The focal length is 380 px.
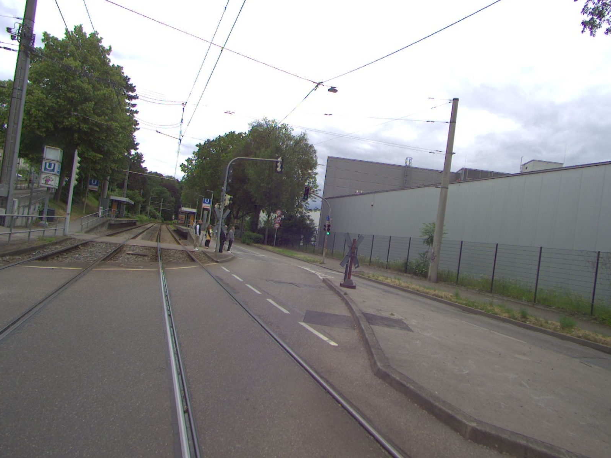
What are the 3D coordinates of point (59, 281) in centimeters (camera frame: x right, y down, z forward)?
(-494, 102, 791)

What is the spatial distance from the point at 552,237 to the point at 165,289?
19.8m

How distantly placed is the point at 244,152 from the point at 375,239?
2498 centimetres

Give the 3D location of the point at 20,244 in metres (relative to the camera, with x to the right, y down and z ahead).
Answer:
(-9.29, 0.50, 12.96)

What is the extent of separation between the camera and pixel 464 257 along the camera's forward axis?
25384 millimetres

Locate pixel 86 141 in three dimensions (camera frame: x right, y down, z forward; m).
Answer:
(-17.22, -6.67, 31.15)

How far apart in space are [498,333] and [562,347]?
1443mm

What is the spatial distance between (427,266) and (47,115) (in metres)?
29.0

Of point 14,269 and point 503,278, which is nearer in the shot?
point 14,269

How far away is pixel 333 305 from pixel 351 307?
0.62 meters

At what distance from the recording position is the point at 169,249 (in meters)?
21.0

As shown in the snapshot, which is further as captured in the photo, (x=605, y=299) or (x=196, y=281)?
(x=605, y=299)

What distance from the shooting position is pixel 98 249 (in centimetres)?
1786

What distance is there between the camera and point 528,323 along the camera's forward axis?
12.0m

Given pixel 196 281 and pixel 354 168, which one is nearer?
pixel 196 281

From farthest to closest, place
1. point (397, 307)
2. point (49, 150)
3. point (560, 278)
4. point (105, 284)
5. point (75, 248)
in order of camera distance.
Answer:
1. point (49, 150)
2. point (560, 278)
3. point (75, 248)
4. point (397, 307)
5. point (105, 284)

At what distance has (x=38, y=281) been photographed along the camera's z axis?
24.8ft

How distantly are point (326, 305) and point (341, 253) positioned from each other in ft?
97.1

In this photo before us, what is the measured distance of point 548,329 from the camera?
1125cm

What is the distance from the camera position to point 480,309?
1394 centimetres

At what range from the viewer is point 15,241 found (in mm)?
13526

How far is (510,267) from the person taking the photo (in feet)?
71.7

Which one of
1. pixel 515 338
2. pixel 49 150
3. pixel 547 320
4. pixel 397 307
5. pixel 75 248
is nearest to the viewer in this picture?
pixel 515 338
